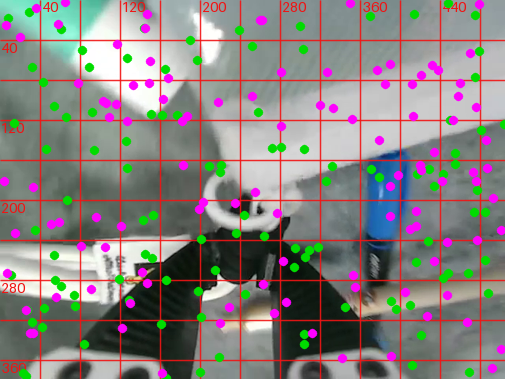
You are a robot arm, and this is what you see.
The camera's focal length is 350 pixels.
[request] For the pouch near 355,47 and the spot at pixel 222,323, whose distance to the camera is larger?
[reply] The spot at pixel 222,323
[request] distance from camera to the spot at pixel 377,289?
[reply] 6.1 inches
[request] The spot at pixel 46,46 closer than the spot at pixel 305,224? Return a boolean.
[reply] True
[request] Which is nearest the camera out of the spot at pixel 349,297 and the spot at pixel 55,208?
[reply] The spot at pixel 55,208
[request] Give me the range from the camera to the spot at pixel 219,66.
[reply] 4.0 inches
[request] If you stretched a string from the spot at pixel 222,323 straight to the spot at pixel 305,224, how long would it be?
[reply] 2.8 inches
